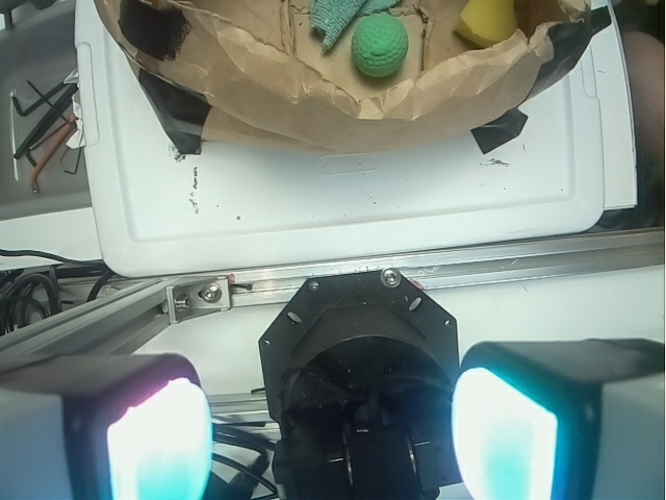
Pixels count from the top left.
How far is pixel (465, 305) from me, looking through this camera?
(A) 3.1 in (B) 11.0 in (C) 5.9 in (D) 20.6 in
B
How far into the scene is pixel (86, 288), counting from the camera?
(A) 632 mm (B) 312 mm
B
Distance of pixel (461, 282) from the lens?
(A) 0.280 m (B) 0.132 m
A
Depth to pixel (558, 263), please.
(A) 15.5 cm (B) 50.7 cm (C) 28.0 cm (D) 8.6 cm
C
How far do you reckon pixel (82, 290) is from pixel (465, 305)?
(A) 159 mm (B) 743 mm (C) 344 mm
C
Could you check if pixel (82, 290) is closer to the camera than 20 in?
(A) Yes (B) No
A
